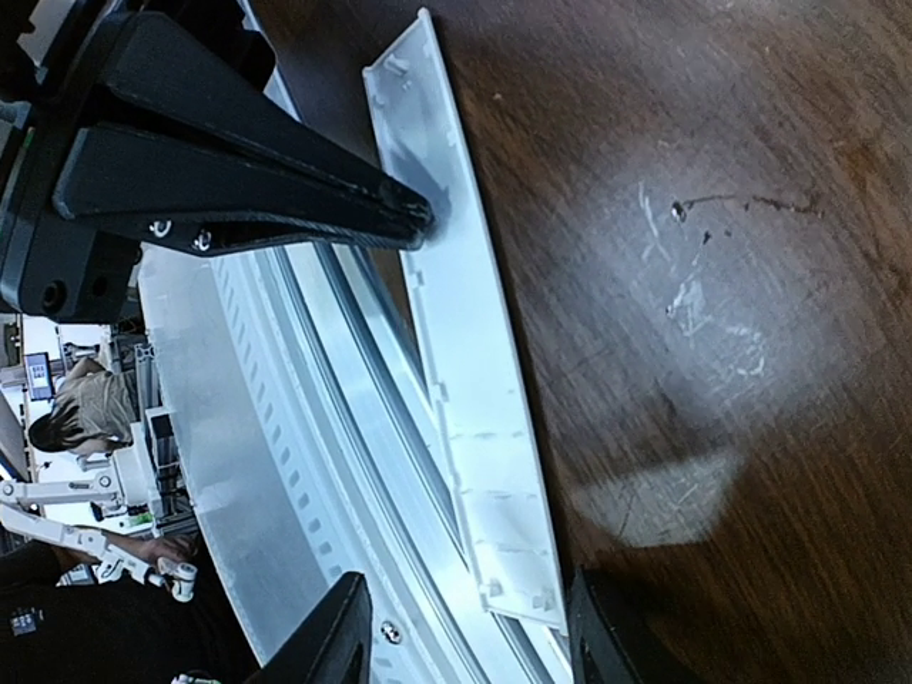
### Is pulling the slotted metal rail at (271, 428) to the left in the photo a way to move it away from the flat white cover strip at (463, 342)?
Yes

### Which would a vertical shutter slit moving right-to-left across the frame expose last, the slotted metal rail at (271, 428) or the flat white cover strip at (463, 342)?
The slotted metal rail

### Assuming they are the same real size, which would fill less of this camera's frame, the flat white cover strip at (463, 342) or the slotted metal rail at (271, 428)?
The slotted metal rail

